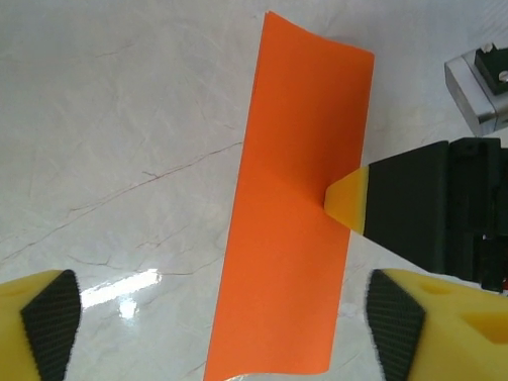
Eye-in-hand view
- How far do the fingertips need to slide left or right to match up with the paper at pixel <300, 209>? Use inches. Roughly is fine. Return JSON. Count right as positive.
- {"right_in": 2}
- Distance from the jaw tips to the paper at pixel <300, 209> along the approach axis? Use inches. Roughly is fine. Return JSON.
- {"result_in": 5}
